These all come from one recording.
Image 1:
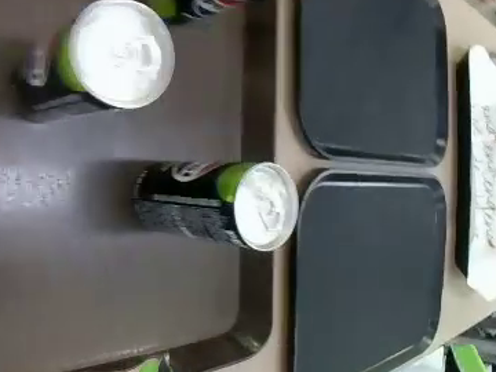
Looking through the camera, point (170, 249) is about 15.1 inches away.
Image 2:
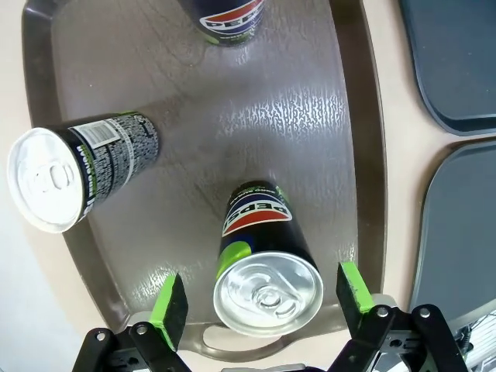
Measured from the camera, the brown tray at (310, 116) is 8.3 inches away.
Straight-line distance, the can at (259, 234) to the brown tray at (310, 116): 4.7 inches.
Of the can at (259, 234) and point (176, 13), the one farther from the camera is point (176, 13).
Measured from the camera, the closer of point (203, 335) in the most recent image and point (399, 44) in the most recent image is point (399, 44) in the most recent image.
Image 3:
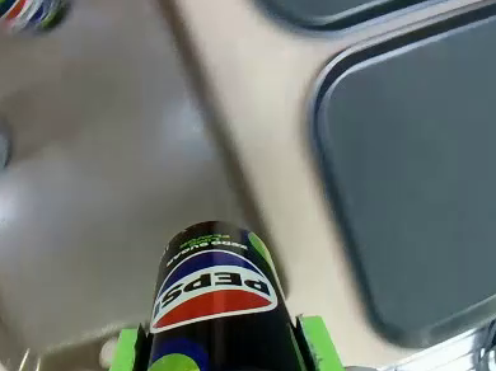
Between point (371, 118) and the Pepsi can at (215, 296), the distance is 9.8 inches.
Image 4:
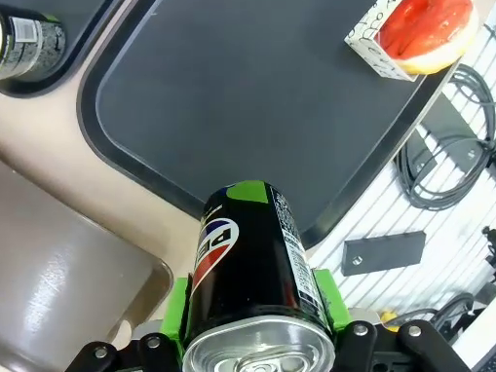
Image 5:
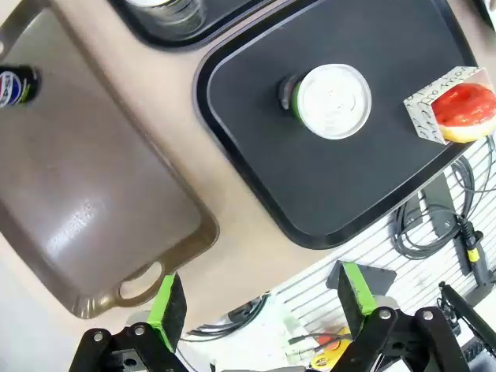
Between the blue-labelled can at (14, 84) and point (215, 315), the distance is 15.3 inches.
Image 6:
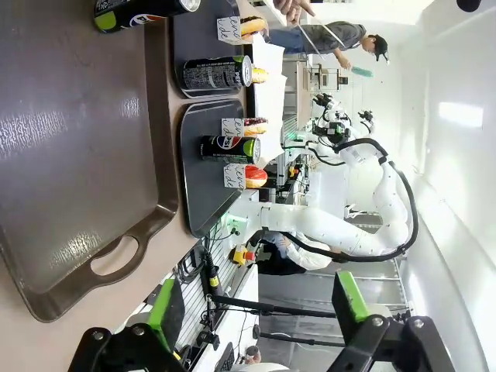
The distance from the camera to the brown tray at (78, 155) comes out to 10.3 inches.
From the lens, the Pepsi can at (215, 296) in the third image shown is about 5.3 inches away.
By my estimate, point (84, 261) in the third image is 14.7 inches from the camera.
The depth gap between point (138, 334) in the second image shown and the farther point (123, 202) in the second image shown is 5.7 inches.
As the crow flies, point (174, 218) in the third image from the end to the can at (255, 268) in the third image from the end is 8.6 inches.
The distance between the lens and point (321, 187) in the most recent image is 107.7 inches.
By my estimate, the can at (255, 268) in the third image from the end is 4.6 inches from the camera.
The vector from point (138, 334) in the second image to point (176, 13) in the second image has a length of 8.5 inches.
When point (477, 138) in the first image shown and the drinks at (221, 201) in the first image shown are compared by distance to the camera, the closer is the drinks at (221, 201) in the first image shown.
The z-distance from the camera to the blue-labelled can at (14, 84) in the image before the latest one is 8.5 inches.
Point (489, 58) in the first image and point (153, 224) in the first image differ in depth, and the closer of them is point (153, 224) in the first image.
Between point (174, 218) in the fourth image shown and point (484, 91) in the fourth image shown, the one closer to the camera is point (174, 218) in the fourth image shown.
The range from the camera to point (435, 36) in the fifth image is 10.4 inches.
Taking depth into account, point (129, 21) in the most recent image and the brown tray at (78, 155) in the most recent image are 6.0 inches apart.
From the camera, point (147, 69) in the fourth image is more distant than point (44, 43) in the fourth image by 2.5 inches.
